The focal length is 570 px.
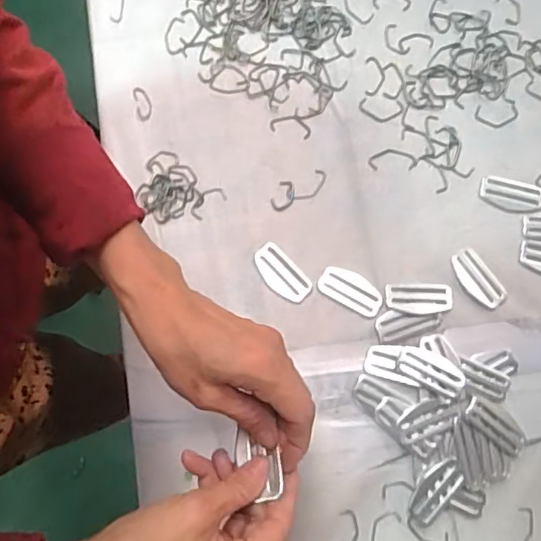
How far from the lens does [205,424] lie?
19.70 inches

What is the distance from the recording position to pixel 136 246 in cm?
33.9

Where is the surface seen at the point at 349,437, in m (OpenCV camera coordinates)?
(0.068, 0.143, 0.486)

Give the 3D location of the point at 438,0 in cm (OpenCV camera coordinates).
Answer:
(16.8, -27.0, 55.2)

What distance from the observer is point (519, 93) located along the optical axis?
53.1 centimetres

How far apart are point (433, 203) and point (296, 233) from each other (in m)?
0.131

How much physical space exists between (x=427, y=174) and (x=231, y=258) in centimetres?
19.9

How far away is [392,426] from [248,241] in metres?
0.206

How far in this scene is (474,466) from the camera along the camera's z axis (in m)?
0.467

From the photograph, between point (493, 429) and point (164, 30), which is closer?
point (493, 429)

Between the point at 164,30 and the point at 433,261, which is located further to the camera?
the point at 164,30

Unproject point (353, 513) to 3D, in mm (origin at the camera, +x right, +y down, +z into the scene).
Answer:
(70, 203, 475)

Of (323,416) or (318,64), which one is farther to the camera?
(318,64)

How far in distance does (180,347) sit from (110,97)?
0.332 meters

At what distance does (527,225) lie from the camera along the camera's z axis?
20.08 inches

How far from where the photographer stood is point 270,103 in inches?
21.59

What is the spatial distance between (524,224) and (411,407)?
0.198 m

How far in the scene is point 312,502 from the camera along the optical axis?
0.480 metres

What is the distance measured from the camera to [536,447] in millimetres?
472

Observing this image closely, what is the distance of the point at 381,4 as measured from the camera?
0.556 m

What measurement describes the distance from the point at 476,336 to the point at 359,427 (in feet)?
0.426
